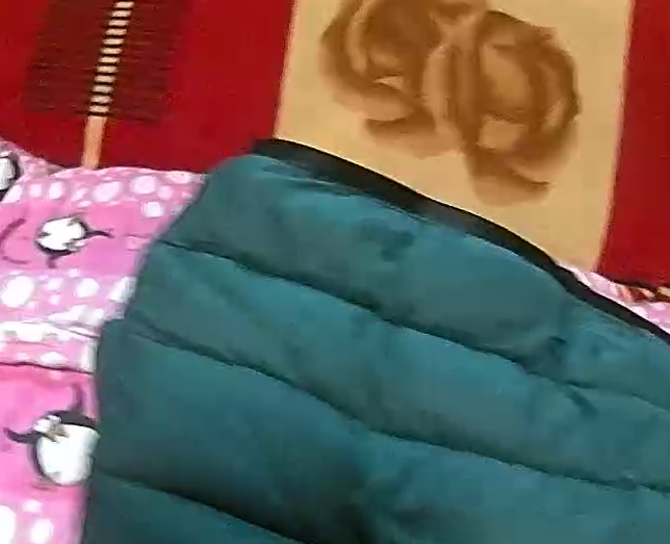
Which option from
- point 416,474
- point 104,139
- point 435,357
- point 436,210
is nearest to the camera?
point 416,474

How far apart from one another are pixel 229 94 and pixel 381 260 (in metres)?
0.30

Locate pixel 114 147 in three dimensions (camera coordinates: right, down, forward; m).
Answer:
(-0.163, -0.101, 0.463)

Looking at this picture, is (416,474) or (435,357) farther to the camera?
(435,357)

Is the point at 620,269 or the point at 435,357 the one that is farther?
the point at 620,269

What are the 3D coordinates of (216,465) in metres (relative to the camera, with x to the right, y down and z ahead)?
(-0.030, 0.049, 0.156)

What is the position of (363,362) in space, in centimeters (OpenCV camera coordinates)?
(0.9, 2.7, 19.2)

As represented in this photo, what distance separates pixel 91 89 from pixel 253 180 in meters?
0.31

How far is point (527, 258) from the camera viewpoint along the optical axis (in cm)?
23.4

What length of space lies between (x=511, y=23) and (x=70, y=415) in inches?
16.40

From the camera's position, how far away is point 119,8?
0.46 meters

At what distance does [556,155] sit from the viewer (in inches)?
18.82

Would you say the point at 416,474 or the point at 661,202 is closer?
the point at 416,474

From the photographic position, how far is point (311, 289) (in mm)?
204

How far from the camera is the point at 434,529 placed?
0.16 meters

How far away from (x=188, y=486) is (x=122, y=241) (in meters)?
0.25

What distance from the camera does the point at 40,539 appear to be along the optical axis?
0.681 feet

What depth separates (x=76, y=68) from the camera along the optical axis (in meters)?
0.46

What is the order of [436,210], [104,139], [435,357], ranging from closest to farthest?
[435,357] → [436,210] → [104,139]

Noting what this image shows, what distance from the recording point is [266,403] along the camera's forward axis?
172 mm

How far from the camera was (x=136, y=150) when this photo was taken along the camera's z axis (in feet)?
1.52

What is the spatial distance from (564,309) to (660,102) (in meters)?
0.35

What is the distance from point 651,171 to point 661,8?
145 millimetres
